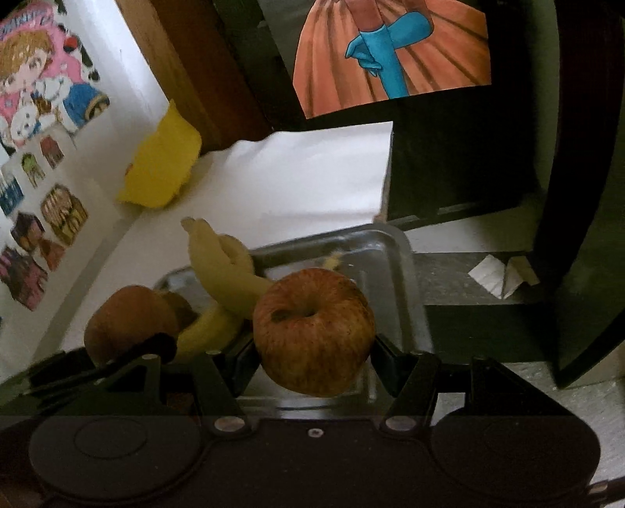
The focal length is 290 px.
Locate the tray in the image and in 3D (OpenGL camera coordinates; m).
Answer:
(406, 273), at (0.072, -0.003, -0.226)

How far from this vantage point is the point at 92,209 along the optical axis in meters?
0.43

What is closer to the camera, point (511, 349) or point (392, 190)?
point (511, 349)

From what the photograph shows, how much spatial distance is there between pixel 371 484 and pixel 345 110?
0.85 metres

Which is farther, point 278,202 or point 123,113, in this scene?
point 123,113

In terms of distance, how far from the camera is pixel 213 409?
6.0 cm

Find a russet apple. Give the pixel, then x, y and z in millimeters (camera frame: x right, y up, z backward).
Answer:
[315,332], at (0, -24, -111)

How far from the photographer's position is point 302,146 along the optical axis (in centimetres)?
45.8

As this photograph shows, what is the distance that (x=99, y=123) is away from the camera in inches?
16.15

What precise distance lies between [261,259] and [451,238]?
0.91 metres

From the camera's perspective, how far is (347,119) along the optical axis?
0.76m

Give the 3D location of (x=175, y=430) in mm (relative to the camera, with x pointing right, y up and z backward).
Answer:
(-29, -33, -49)

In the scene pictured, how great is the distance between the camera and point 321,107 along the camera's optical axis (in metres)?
0.73

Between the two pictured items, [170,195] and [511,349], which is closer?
[170,195]

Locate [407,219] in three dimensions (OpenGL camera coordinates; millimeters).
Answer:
(349, 193, -1068)

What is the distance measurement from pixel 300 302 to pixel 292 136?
17.63 inches

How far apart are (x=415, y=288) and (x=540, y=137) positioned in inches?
36.94

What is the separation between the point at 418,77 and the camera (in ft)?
2.12

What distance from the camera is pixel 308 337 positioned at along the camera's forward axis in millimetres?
110
